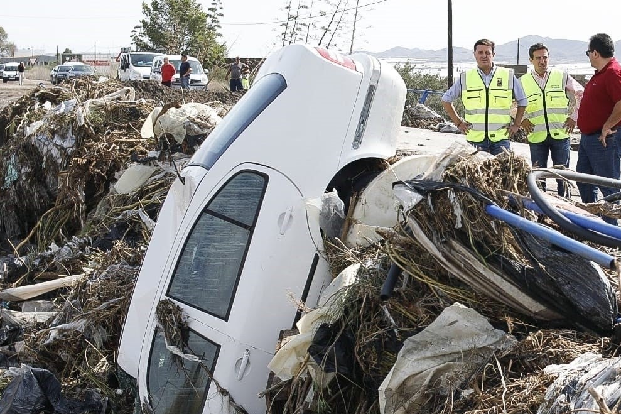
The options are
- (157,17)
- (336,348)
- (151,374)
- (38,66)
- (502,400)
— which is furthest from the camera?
(38,66)

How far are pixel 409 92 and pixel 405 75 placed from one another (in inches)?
110

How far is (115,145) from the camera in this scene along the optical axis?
29.8 feet

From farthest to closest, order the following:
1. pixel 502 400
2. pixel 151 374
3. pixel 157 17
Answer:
pixel 157 17 > pixel 151 374 > pixel 502 400

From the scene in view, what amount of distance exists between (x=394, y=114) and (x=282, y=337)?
67.2 inches

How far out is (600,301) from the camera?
331 cm

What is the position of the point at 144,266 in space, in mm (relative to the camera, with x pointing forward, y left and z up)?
(4813, 1032, -371)

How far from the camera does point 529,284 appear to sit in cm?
346

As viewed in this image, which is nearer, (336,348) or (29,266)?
(336,348)

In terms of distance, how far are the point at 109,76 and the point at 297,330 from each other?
871 cm

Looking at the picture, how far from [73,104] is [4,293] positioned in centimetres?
306

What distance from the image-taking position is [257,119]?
463cm

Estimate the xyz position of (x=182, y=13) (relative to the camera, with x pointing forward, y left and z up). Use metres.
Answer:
(43.37, 7.12, 10.75)

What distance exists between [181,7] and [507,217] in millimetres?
42855

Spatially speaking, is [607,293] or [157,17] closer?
[607,293]

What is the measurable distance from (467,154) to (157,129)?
200 inches

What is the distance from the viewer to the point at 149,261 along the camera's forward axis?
4771 mm

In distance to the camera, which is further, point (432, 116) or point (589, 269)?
point (432, 116)

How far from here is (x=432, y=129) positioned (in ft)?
65.0

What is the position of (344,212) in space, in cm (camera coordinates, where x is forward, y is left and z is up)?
(464, -20, -3)

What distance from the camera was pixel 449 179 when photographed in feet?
12.5

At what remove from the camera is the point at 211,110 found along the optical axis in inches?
341

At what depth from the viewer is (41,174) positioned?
979cm
